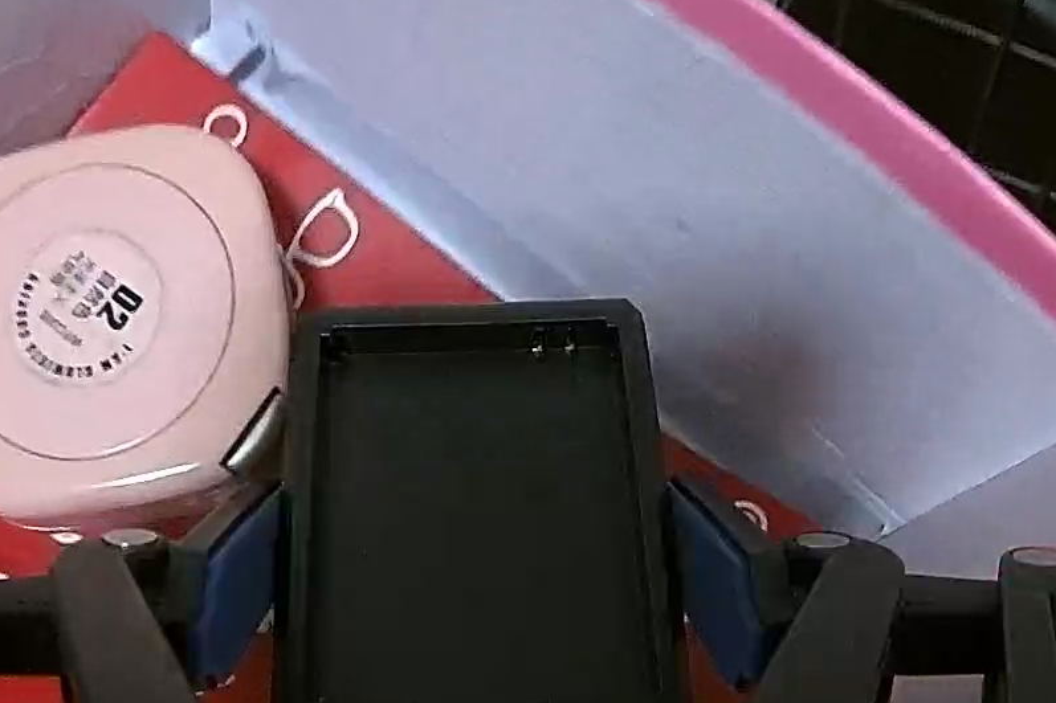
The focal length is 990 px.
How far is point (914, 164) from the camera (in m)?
0.136
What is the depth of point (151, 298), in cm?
17.3
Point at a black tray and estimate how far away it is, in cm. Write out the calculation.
Position in the image: (476, 526)
Endpoints: (282, 540), (669, 540)
Apparent size = 669 - 282 = 387 px
True size ≈ 5.1 cm
Depth = focal length · true size / apparent size = 990 · 5.1 / 387 = 13.0 cm
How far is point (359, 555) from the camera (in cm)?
12.9
